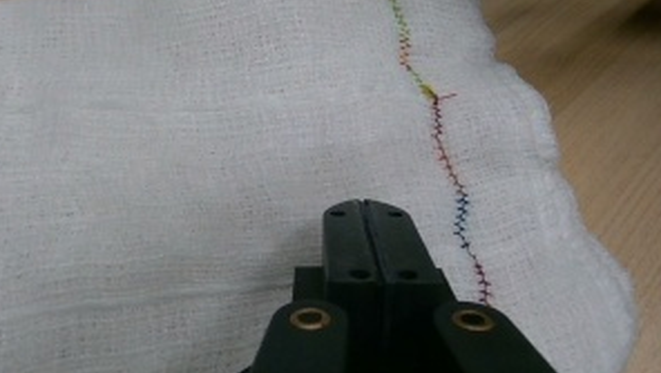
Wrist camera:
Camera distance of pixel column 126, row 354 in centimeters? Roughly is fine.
10 cm
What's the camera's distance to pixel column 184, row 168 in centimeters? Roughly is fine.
12 cm
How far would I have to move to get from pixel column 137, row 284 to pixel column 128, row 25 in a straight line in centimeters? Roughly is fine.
8 cm
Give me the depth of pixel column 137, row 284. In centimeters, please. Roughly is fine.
11 cm
